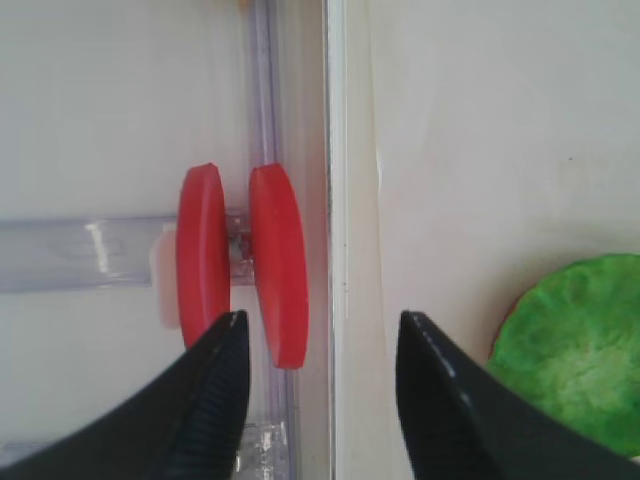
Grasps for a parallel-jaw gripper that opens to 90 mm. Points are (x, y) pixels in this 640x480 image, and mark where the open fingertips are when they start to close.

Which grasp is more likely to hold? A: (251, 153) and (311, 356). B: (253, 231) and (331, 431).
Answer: A

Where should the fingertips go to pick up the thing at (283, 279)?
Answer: [[250, 143], [311, 364]]

